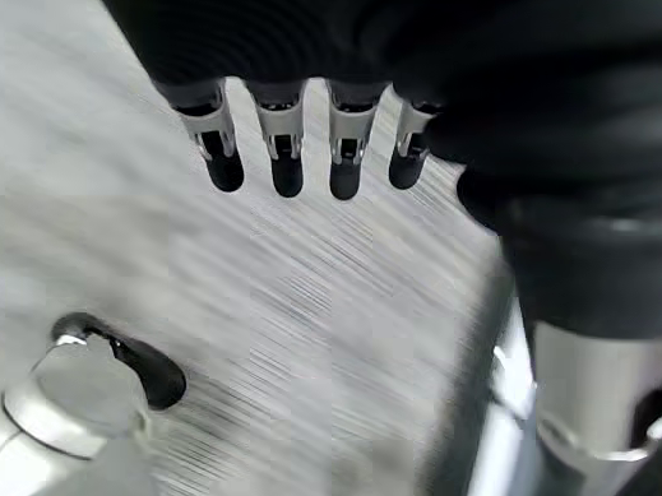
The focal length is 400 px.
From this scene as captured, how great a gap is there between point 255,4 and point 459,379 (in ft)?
2.310

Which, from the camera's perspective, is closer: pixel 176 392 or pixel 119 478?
pixel 119 478

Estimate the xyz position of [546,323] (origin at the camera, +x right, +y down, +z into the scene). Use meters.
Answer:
(0.033, 0.011, 0.059)

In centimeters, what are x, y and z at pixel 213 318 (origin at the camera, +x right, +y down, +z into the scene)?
(-17.2, 10.4, 58.7)

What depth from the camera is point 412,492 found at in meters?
0.674

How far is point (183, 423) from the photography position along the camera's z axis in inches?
21.78

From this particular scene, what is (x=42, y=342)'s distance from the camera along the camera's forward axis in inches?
19.92

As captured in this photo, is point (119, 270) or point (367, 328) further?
point (367, 328)

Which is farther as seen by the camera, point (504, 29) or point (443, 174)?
point (443, 174)

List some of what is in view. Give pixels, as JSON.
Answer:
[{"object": "grey floor", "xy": [77, 205]}]

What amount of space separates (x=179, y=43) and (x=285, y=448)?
63.4cm

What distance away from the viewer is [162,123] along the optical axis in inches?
23.52

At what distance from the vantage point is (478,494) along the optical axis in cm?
57.4

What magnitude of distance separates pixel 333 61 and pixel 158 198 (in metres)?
0.559

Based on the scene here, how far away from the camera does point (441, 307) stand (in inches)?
29.68

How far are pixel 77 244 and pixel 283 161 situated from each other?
0.467 meters

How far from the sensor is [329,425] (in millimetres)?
635

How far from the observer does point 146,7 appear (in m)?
0.066
